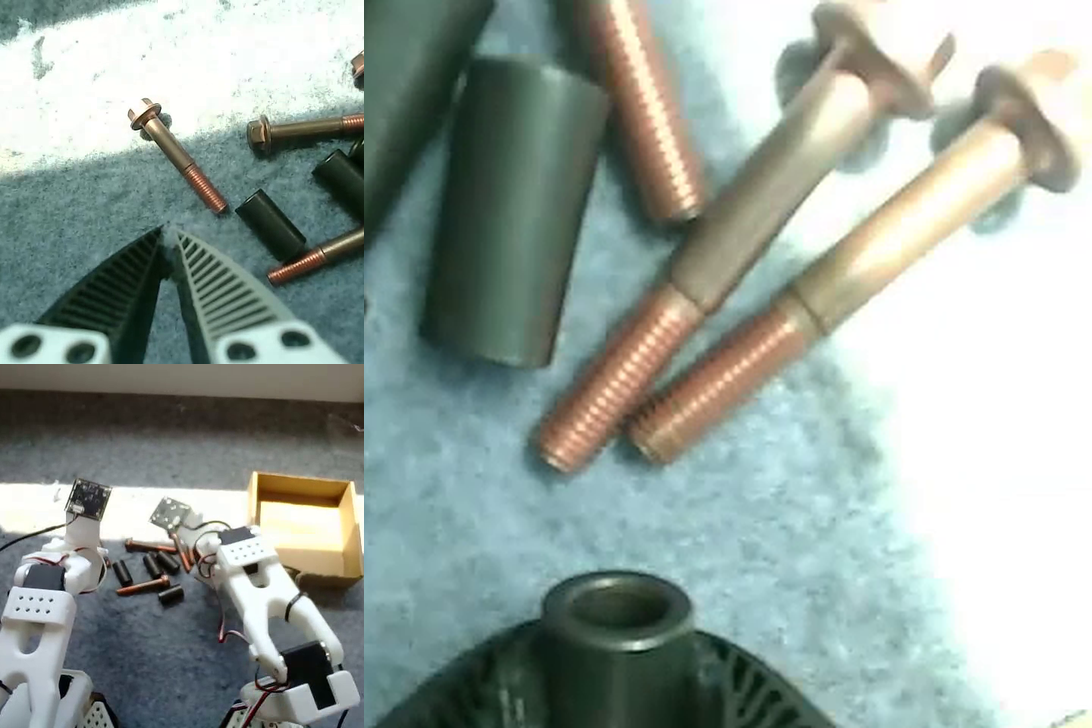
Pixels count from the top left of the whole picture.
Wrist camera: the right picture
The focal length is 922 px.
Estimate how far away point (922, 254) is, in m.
0.126
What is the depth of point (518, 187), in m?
0.110
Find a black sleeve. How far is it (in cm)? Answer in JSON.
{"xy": [611, 718], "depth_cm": 11.1}
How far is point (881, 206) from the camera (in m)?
0.127
